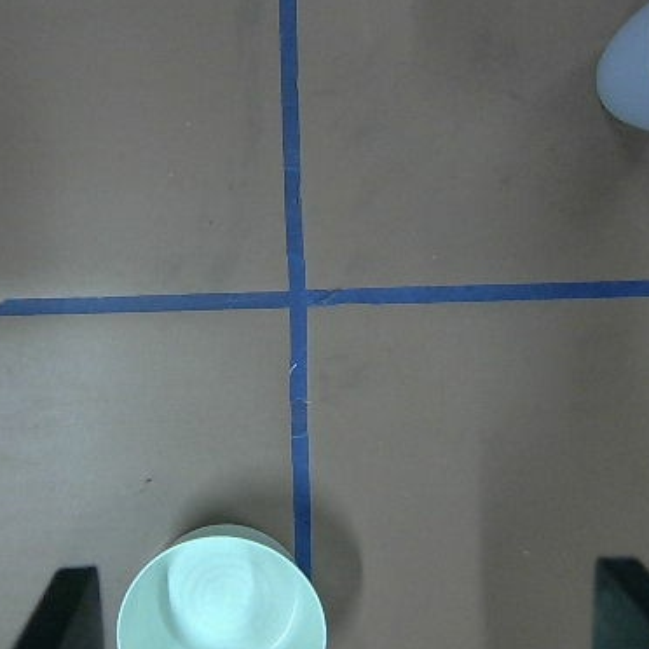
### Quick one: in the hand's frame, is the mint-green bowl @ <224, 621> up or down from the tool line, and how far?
18.8 cm down

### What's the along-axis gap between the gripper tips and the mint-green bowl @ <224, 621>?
Roughly 32.7 cm

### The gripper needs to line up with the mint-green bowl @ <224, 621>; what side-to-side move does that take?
4.9 cm left

